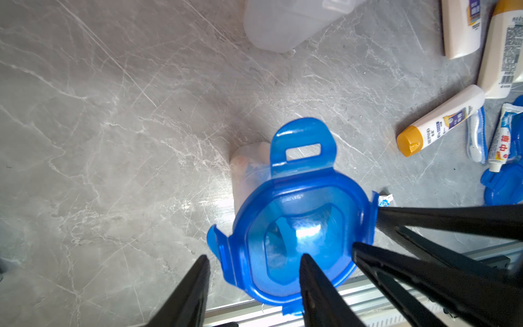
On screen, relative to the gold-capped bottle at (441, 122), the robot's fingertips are lower.
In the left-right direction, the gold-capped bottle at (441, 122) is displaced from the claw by 25 cm to the right.
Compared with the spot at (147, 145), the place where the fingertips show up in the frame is lower.
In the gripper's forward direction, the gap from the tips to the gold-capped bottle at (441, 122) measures 18 cm.
